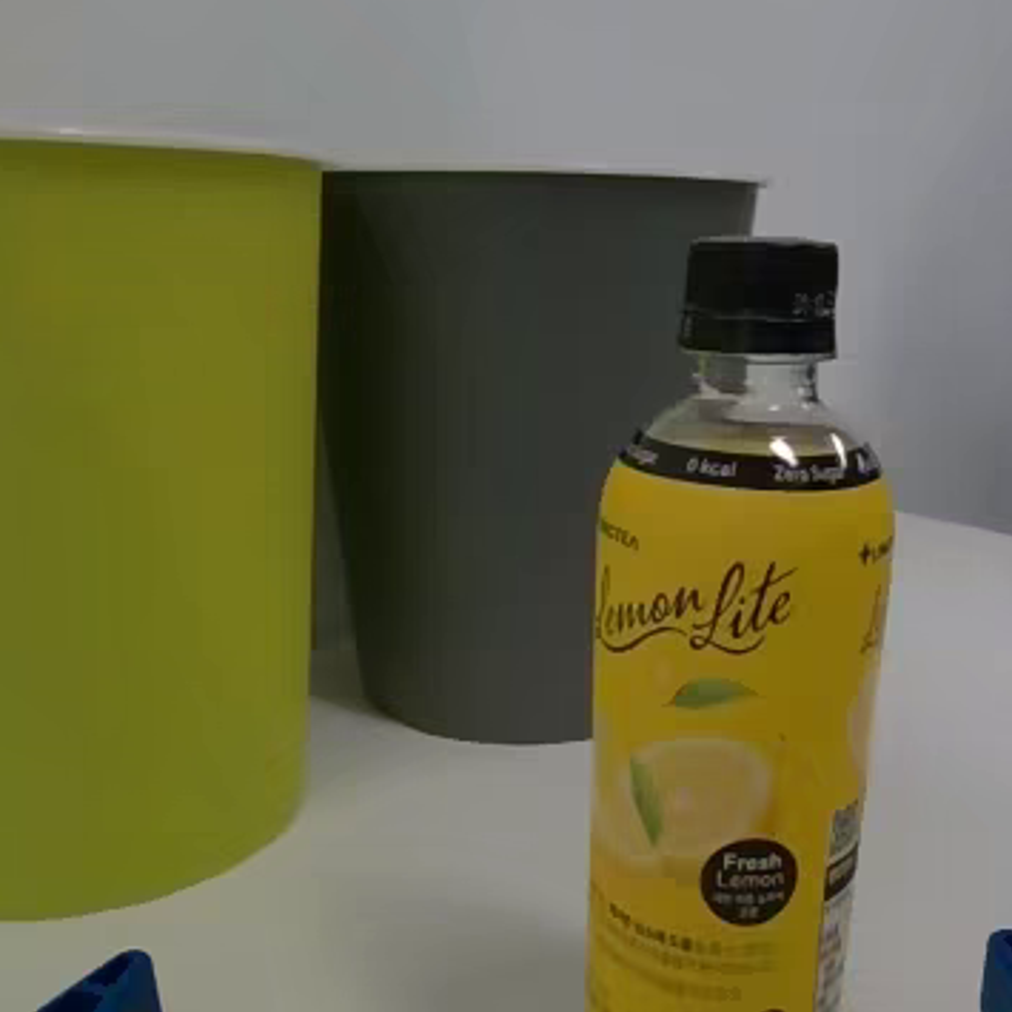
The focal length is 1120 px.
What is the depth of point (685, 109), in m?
0.643
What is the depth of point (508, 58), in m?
0.560
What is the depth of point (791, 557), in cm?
21.4
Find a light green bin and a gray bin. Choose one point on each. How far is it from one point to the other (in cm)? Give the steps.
Light green bin: pixel (81, 506), depth ≈ 31.0 cm
Gray bin: pixel (514, 437), depth ≈ 42.9 cm
Offset in the image plane ≈ 12.1 cm
Depth offset = 42.9 - 31.0 = 11.9 cm
Total distance = √(offset in the image plane² + depth offset²) = √(12.1² + 11.9²) = 17.0 cm
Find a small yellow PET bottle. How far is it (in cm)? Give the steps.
Location: (734, 725)
Edges: (594, 695), (873, 701)
Size in the image = √((873 - 594)² + (701 - 695)²) = 279 px
Real size ≈ 6.0 cm
Depth = focal length × real size / size in the image = 1120 × 6.0 / 279 = 24.1 cm
